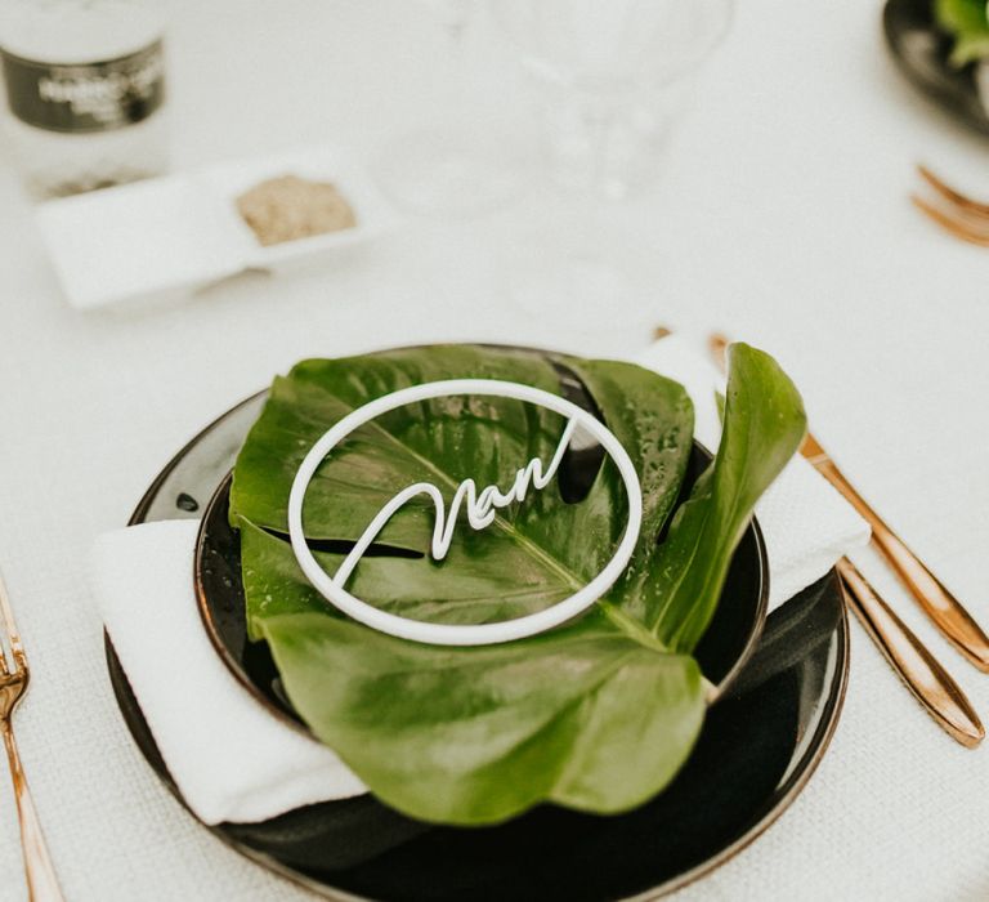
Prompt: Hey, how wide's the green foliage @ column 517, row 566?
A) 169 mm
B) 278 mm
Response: A

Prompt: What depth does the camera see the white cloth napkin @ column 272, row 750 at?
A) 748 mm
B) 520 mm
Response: B

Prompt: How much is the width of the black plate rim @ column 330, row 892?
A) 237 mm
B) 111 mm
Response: A

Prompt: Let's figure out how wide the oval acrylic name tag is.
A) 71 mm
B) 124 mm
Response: B

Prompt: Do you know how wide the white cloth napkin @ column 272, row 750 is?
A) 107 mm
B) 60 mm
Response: A

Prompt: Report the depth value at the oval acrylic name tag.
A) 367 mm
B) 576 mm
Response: B

